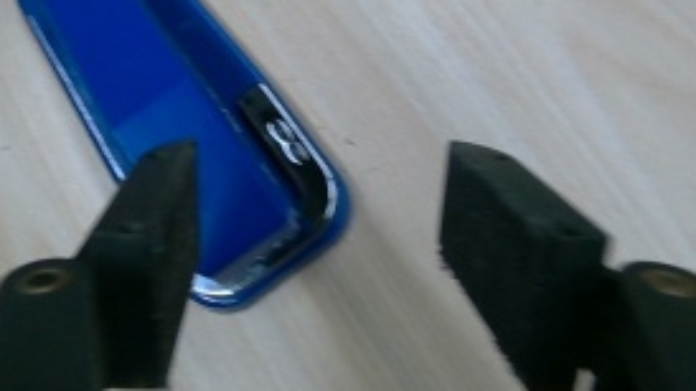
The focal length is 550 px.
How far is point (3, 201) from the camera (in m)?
0.183
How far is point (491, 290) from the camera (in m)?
0.083
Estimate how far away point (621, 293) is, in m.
0.065
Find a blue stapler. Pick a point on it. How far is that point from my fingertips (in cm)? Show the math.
Where the fingertips would meet: at (317, 181), depth ≈ 11.2 cm
Blue stapler: at (163, 82), depth ≈ 16.7 cm
Ahead = object depth - fingertip depth = 16.7 - 11.2 = 5.5 cm
Right of the fingertips ≈ -4.2 cm
Down from the fingertips ≈ -2.7 cm
Total distance = √(ahead² + right² + down²) = √(5.5² + (-4.2)² + (-2.7)²) = 7.4 cm
